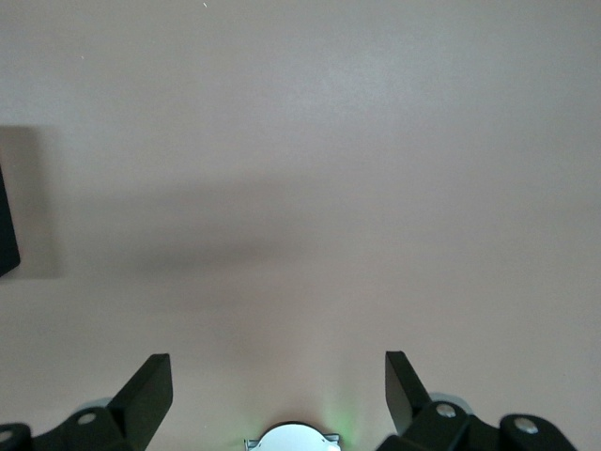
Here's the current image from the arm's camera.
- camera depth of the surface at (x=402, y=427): 0.128 m
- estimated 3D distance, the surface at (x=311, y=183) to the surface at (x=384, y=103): 0.167 m
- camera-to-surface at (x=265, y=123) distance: 0.563 m
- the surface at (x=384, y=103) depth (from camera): 0.558 m
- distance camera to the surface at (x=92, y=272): 0.623 m
